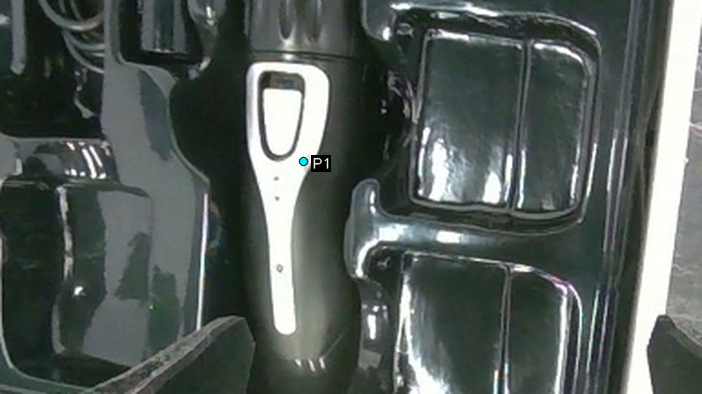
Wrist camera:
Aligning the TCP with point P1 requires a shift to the left.
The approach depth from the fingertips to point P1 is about 57 millimetres.
